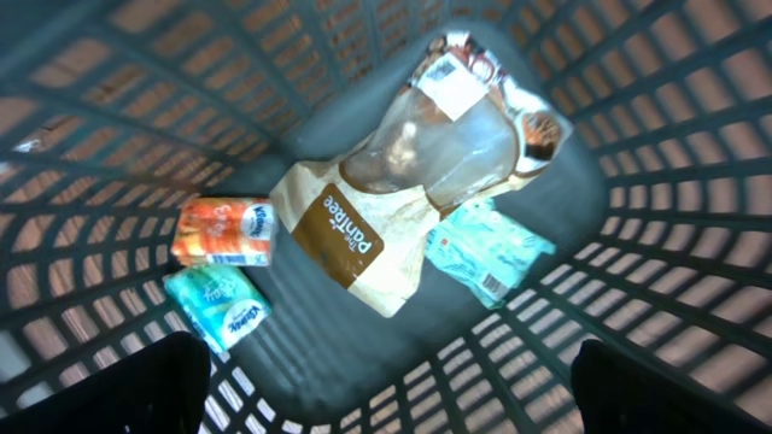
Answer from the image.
If the gripper pushed the orange pack @ (226, 224) sideways away from itself, which way would the orange pack @ (226, 224) slide, right or left, from the camera's view?
Left

What sign is the orange pack @ (226, 224)'s horizontal offset from centre if leftward counts as positive, positive or negative?
Positive

